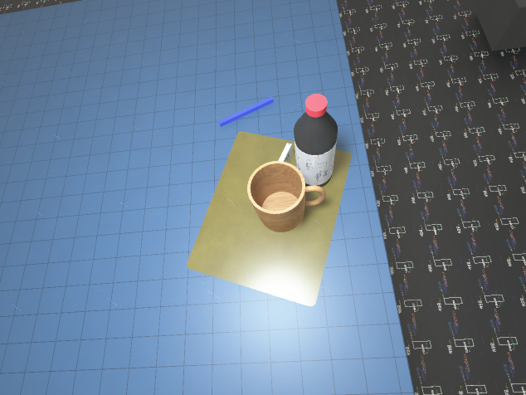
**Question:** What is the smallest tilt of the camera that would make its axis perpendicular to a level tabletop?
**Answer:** 24 deg

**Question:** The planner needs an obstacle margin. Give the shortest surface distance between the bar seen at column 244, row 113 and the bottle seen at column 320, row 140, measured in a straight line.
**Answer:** 16.4 cm

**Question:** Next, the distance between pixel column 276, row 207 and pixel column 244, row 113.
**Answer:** 23.3 cm

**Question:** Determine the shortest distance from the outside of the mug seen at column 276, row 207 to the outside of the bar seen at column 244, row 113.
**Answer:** 19.5 cm

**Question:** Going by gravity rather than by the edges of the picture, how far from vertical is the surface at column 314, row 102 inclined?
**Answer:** 90 deg

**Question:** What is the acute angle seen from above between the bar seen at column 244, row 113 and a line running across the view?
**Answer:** 25 deg

